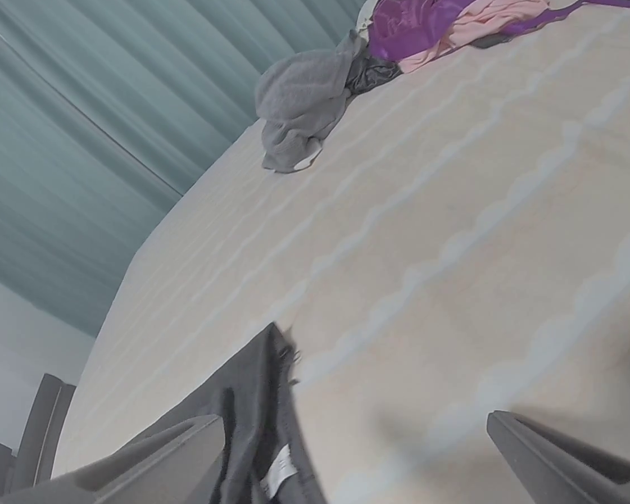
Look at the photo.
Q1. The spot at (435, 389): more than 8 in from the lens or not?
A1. nope

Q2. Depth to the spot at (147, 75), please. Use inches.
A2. 50.0 in

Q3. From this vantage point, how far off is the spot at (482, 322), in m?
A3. 0.120 m

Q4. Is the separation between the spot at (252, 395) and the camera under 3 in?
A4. nope

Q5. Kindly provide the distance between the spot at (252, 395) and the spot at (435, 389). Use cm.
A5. 12.4 cm

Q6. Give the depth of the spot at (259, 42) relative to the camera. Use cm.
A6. 129.1 cm

